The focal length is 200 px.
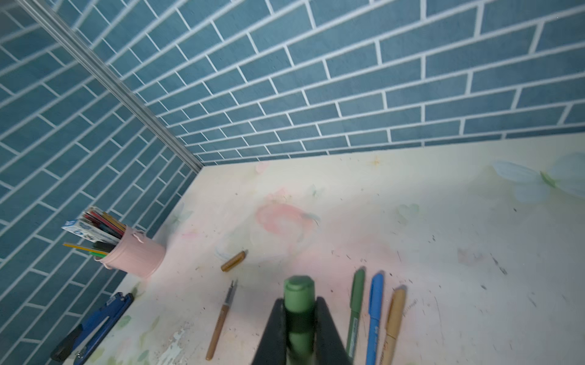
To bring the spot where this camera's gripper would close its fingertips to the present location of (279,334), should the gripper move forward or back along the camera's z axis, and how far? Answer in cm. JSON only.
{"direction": "back", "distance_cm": 2.3}

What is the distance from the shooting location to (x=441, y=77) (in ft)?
1.091

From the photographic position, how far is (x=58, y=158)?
0.524 metres

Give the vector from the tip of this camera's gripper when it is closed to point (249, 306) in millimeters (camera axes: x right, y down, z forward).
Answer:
(-86, 151, 285)

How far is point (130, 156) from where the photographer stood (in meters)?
0.652

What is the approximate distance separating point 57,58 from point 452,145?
0.952 m

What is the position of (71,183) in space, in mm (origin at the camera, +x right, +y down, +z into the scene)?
(-592, -15, 543)

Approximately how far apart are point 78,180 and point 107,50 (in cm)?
33.2

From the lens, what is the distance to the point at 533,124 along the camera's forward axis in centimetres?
32.5

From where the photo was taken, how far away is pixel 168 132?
732mm

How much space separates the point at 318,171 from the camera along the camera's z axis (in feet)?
1.703

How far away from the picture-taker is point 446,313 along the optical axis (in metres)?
0.262

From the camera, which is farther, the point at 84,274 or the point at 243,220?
the point at 84,274

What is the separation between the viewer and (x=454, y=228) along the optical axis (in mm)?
316

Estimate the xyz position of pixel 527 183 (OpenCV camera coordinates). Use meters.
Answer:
(0.352, -0.009, 0.310)

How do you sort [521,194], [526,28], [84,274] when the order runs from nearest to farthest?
[526,28], [521,194], [84,274]

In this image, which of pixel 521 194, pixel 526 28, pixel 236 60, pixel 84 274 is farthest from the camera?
pixel 84 274

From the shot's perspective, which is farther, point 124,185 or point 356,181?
point 124,185

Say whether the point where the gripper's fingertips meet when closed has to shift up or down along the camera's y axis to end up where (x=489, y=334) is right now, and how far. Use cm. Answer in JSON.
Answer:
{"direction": "down", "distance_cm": 10.5}

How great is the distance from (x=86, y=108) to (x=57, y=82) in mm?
69

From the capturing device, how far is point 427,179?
38.4 cm

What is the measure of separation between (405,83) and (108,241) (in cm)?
70.5

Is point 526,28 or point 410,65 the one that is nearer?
point 526,28

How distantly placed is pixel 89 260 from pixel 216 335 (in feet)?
1.580

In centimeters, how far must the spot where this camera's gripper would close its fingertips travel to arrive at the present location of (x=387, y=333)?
24.5

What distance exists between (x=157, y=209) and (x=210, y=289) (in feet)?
1.408

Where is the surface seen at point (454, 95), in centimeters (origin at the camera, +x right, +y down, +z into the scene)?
(26.6, -14.6, 34.3)
